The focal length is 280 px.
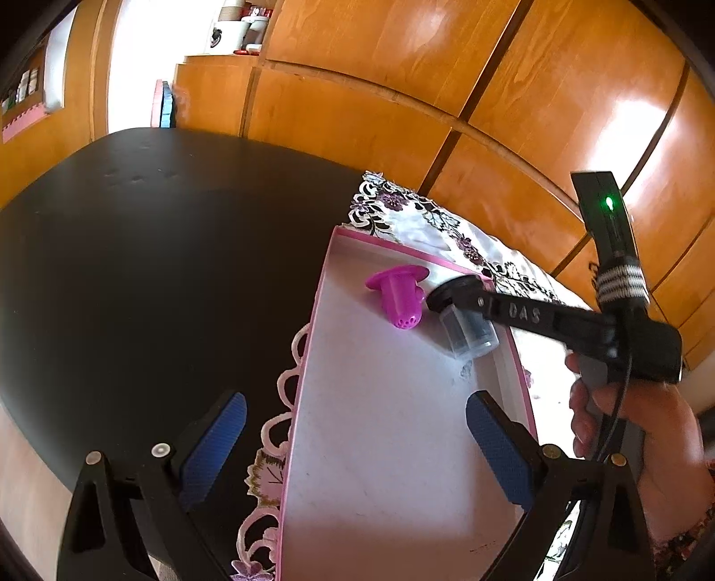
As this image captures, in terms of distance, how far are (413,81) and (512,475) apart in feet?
1.685

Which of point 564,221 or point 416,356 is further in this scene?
point 564,221

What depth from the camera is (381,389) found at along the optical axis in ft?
0.640

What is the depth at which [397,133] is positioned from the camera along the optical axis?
410mm

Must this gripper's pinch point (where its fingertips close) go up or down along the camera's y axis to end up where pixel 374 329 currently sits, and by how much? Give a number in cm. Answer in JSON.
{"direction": "up", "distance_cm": 2.1}

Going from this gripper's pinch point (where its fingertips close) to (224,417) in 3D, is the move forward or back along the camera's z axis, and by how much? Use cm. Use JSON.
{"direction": "back", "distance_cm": 4.2}

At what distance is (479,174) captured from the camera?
0.429 meters

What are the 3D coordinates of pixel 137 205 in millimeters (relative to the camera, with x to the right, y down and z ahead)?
(-266, -131, 238)

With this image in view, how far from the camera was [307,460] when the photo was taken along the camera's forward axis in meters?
0.148

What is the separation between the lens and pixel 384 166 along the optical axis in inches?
18.24

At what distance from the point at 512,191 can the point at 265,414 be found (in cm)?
54.7

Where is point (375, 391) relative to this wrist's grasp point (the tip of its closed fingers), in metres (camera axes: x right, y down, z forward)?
(0.015, 0.022, 0.062)

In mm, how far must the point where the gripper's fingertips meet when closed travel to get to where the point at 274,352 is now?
84

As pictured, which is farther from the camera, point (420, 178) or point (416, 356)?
point (420, 178)

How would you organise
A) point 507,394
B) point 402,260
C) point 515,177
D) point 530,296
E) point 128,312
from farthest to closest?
point 515,177
point 530,296
point 402,260
point 507,394
point 128,312

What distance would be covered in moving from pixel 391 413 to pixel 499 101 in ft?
1.650

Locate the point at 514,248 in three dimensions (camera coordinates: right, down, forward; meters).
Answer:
(0.352, -0.142, 0.524)

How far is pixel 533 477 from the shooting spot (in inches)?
2.23

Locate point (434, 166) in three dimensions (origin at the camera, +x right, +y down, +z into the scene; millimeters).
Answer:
(146, -271, 442)

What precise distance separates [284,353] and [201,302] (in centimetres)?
8.1

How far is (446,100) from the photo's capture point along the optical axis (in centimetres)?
34.3

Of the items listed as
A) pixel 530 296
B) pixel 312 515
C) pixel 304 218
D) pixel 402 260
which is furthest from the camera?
pixel 530 296

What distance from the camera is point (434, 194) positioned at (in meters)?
0.485

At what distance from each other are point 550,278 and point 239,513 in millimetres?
626

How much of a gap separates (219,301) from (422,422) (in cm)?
18.4

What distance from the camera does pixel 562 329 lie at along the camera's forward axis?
0.103 m

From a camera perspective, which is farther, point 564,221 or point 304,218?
point 564,221
